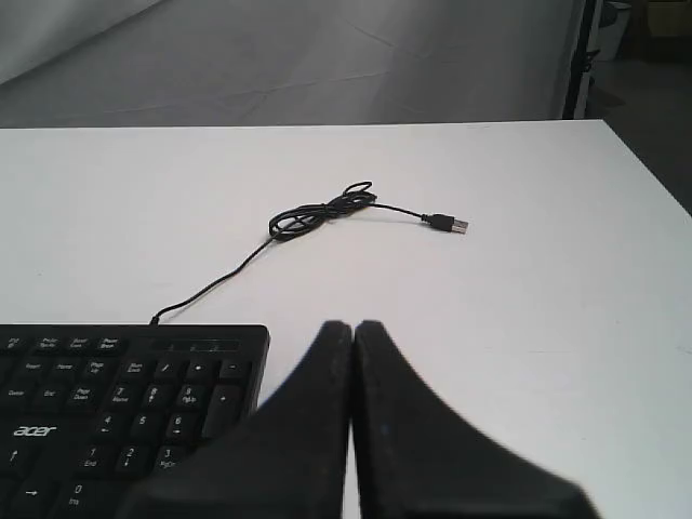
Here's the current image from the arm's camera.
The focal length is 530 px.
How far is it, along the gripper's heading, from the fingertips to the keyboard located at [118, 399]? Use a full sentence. The approach-axis offset between the TCP and the keyboard located at [118, 399] is 15.0 centimetres.
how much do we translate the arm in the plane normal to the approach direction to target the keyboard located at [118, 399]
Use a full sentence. You point straight at the keyboard located at [118, 399] after moving 12.6 centimetres to the left and 11.5 centimetres down.
